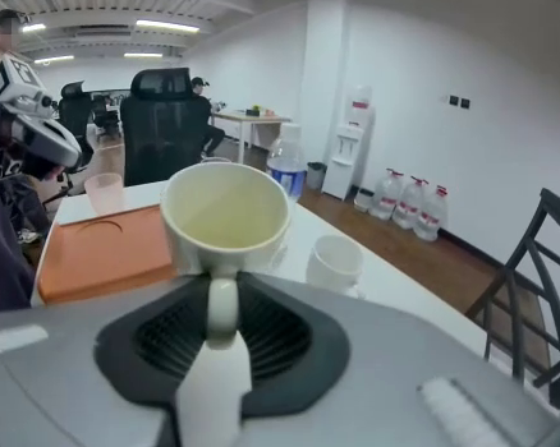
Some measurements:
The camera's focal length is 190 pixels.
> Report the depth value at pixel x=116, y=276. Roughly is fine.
about 0.2 m
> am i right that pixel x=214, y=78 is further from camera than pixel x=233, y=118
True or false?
true
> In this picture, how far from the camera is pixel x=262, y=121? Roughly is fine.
about 2.4 m
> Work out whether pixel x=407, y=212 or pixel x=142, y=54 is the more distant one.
pixel x=142, y=54
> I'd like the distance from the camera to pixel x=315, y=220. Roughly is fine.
about 0.5 m
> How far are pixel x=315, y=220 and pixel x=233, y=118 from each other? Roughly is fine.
about 2.4 m
